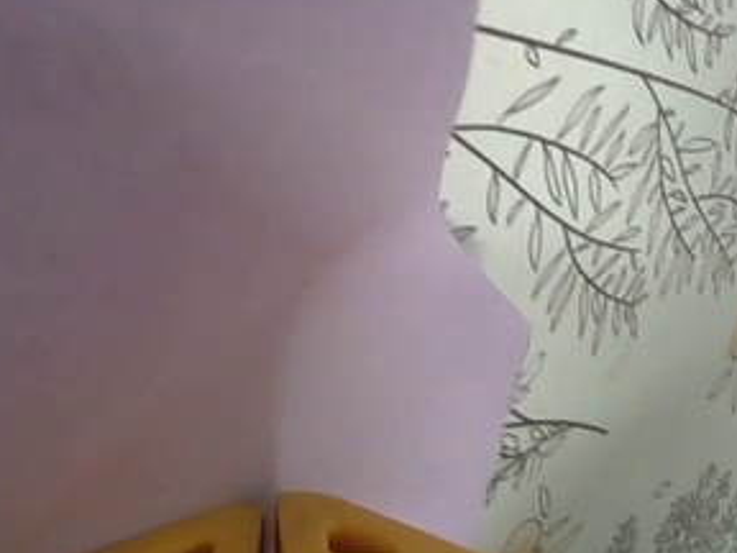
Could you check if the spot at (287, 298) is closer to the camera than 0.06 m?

nope

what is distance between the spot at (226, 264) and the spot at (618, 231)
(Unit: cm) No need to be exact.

roughly 7 cm

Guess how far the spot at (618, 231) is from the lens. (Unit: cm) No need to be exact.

roughly 13 cm

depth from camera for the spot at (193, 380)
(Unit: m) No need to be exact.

roughly 0.08 m

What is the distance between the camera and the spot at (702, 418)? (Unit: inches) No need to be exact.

roughly 7 in

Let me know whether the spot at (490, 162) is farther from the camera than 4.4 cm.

yep

